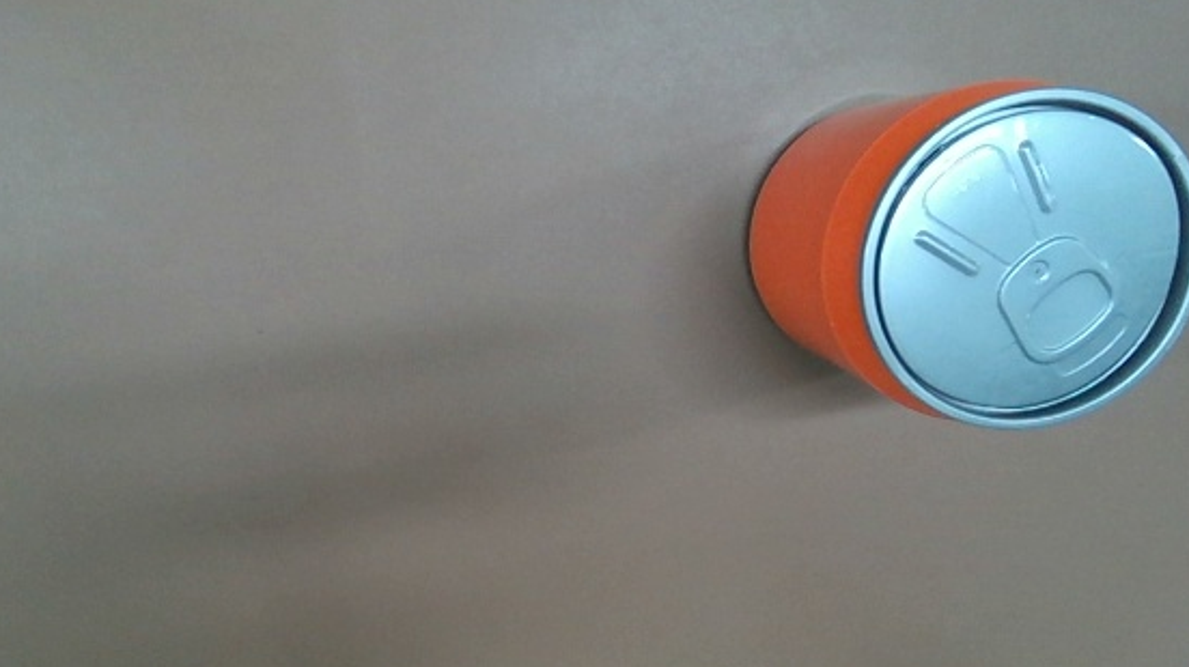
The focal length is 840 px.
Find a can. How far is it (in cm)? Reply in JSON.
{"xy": [989, 244], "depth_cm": 39.6}
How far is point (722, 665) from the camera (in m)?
0.67
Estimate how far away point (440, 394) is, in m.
0.62
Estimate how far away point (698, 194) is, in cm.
58.5
